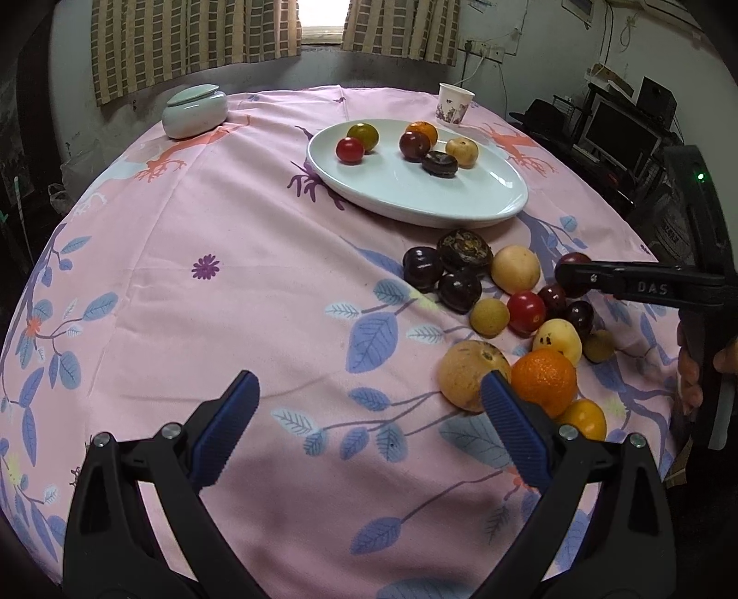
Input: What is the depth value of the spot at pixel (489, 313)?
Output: Depth: 17 cm.
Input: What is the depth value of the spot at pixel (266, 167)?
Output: Depth: 30 cm.
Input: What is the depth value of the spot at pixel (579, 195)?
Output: Depth: 35 cm.
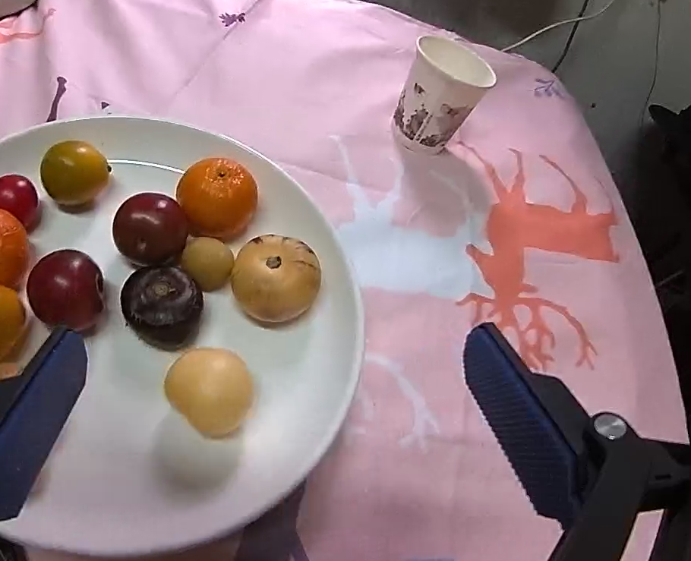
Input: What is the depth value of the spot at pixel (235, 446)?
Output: Depth: 20 cm.
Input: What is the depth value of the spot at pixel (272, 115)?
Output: Depth: 36 cm.
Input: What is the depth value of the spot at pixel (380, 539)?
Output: Depth: 20 cm.
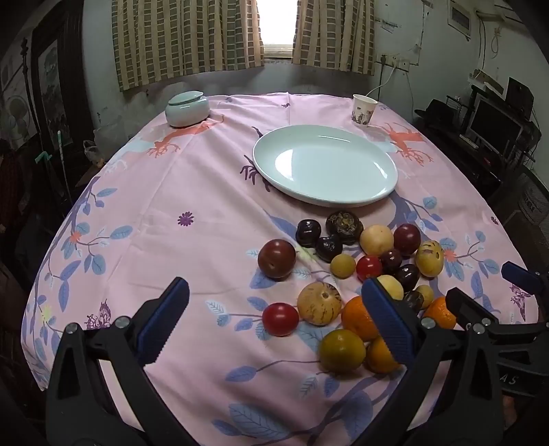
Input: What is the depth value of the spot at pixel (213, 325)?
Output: Depth: 18 cm.
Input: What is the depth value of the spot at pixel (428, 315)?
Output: Depth: 16 cm.
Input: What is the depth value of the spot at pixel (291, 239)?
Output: Depth: 25 cm.
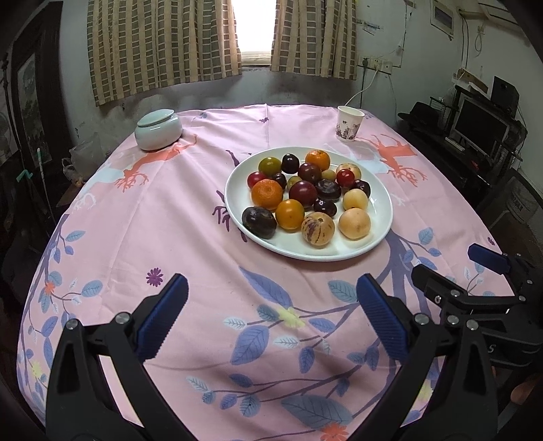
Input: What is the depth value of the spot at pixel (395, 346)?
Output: Depth: 6 cm.
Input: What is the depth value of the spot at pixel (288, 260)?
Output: Depth: 25 cm.
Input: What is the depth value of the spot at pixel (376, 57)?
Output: Depth: 88 cm.
